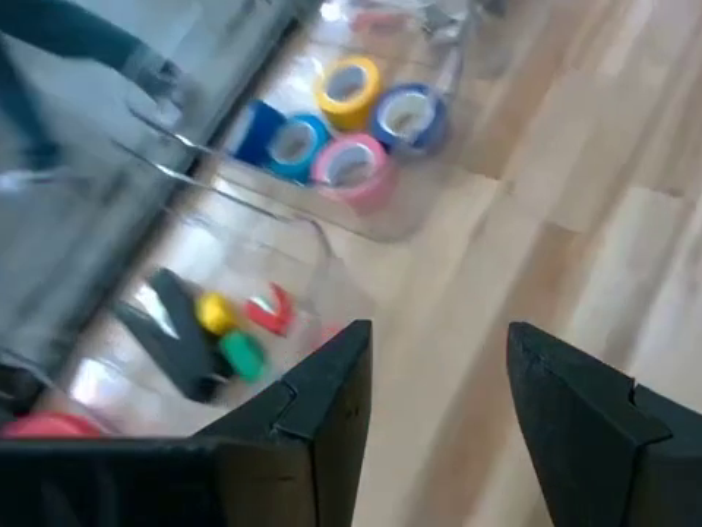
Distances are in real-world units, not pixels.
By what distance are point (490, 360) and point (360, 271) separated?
123mm

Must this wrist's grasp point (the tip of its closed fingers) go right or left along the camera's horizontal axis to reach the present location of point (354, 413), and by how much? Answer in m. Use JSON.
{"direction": "left", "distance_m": 0.020}

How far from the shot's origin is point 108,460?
3.6 cm

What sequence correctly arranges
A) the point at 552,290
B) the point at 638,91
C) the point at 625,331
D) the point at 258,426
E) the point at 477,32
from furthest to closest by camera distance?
the point at 477,32
the point at 638,91
the point at 552,290
the point at 625,331
the point at 258,426

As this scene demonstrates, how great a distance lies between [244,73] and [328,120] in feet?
0.429

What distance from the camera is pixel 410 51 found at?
44.7 centimetres

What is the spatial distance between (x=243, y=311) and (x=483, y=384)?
20.5 cm

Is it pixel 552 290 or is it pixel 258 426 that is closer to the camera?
pixel 258 426

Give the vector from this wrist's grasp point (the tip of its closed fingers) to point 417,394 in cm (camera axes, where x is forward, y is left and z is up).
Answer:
(21.8, -2.6, -7.1)

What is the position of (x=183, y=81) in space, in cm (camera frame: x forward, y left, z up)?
(44.7, 15.1, 16.6)

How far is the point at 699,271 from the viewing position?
0.286 meters

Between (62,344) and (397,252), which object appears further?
(62,344)

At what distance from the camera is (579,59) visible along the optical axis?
379 mm

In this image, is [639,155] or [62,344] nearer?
[639,155]

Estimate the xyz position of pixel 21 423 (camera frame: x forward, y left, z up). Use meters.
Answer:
(0.427, 0.279, -0.137)

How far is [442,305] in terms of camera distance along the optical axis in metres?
0.343

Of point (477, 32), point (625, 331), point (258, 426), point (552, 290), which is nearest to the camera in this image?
point (258, 426)

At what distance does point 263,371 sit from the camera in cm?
36.3

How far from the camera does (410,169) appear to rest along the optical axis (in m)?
0.393

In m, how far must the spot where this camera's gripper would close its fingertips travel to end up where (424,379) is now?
0.230

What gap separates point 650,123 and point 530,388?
1.116 ft

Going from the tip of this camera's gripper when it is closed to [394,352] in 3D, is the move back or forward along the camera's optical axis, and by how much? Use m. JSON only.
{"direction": "forward", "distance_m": 0.235}

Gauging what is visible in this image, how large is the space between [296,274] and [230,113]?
0.651ft

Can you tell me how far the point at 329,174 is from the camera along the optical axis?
0.391 m

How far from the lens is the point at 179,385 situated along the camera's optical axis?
0.355 meters

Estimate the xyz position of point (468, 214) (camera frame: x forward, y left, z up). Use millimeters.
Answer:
(362, -92, 38)

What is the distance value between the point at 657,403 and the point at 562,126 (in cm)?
34.7
